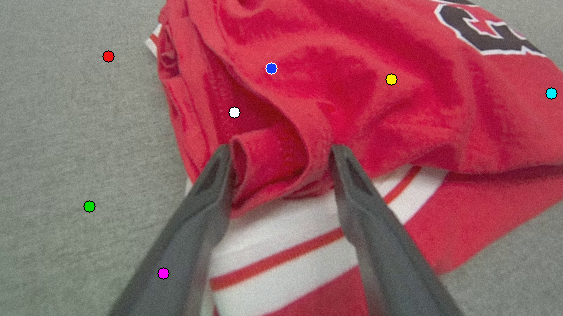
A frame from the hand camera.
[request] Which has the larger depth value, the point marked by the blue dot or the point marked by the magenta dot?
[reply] the point marked by the blue dot
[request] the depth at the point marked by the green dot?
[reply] 120 mm
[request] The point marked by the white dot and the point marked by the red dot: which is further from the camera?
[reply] the point marked by the red dot
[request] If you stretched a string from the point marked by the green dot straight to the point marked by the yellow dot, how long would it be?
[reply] 129 mm
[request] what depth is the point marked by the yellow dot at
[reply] 116 mm
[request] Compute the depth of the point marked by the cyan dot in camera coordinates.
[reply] 139 mm
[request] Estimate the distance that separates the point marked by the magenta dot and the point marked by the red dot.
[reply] 158 mm
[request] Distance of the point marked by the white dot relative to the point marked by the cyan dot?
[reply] 155 mm
